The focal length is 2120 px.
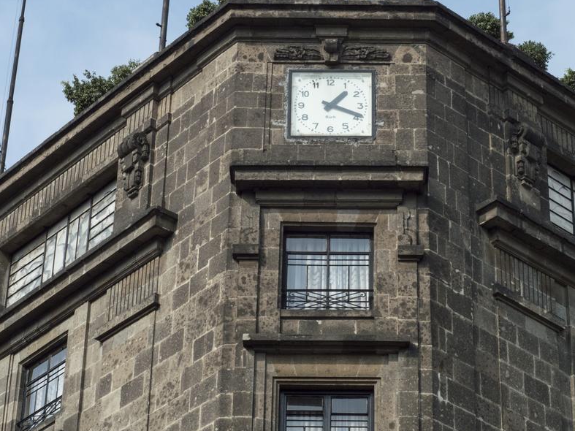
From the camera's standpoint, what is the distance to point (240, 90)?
1598 inches

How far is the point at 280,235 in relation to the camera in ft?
127

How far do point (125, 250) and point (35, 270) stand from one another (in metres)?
4.19

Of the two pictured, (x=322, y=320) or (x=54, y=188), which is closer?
(x=322, y=320)

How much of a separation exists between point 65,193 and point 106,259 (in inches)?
132

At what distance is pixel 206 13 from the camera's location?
4489cm

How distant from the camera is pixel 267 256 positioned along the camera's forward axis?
126 ft

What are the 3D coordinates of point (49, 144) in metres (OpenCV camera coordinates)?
(-5.03, -1.50, 44.72)

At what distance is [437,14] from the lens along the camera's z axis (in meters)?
41.1

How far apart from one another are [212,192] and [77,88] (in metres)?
9.65

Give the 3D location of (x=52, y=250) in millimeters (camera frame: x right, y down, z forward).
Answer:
(-4878, 737, 44065)

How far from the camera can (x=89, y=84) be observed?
1904 inches

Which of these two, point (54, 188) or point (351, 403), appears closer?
point (351, 403)

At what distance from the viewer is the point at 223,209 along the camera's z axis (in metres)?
39.2

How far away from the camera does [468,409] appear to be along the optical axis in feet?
122

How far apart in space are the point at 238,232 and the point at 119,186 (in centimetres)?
450

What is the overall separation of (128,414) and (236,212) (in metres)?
4.19

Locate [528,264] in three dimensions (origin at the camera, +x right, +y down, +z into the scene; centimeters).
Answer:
(458, 92, 4014)

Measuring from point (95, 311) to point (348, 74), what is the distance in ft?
22.2

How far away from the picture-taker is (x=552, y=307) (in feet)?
131
